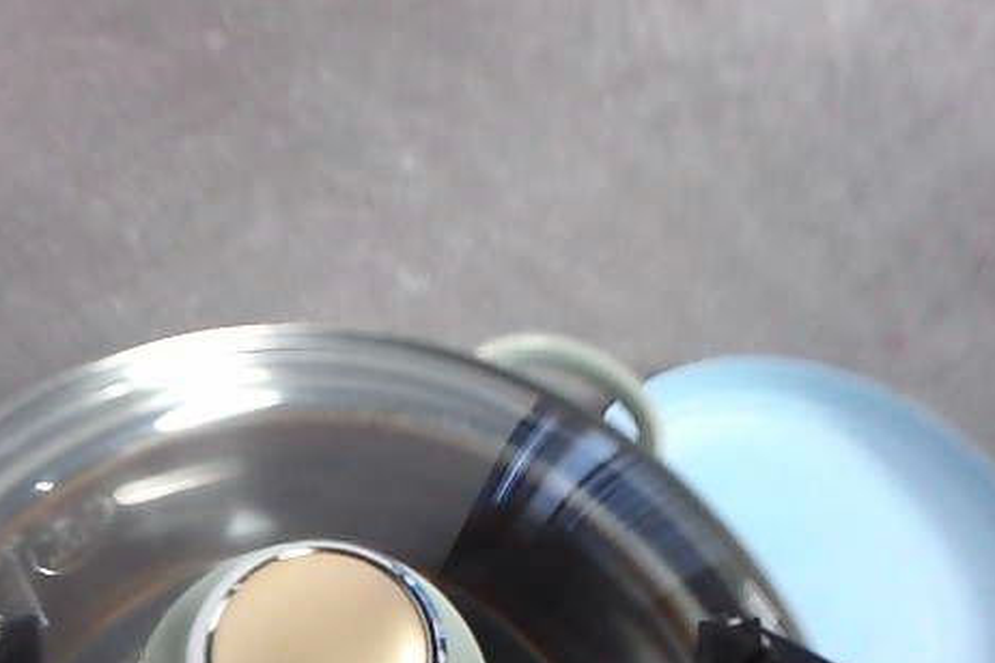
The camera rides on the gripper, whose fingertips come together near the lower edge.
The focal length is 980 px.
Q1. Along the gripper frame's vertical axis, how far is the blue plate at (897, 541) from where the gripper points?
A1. 11.5 centimetres down

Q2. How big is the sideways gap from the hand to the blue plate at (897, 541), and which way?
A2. 22.6 centimetres to the right

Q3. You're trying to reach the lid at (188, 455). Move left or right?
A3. left

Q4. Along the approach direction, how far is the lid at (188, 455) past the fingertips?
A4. approximately 14.9 centimetres

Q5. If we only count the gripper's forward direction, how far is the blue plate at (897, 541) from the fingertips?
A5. approximately 26.9 centimetres

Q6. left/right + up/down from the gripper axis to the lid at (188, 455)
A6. 5.4 centimetres to the left, then 3.0 centimetres down

